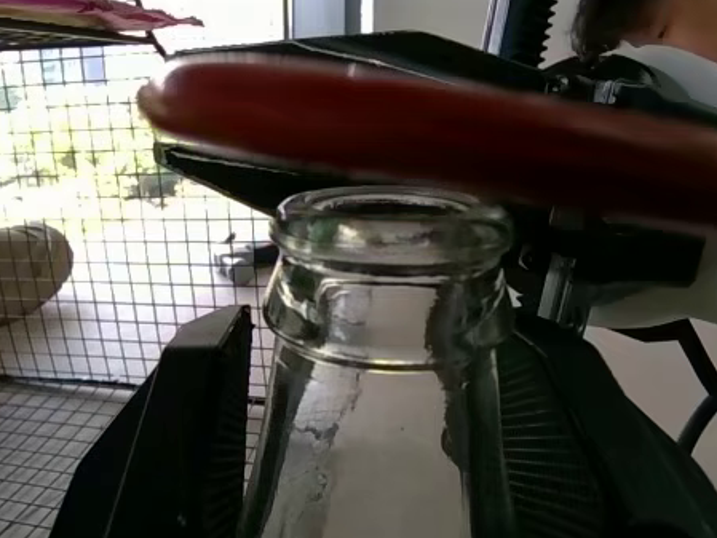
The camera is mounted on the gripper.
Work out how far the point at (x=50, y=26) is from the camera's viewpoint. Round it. 24 centimetres
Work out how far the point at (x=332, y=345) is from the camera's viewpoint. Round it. 8 centimetres
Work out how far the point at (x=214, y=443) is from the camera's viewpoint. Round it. 7 centimetres
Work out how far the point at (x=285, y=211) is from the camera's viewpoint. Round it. 8 centimetres
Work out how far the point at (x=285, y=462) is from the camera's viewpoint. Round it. 8 centimetres
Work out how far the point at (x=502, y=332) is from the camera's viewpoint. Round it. 8 centimetres
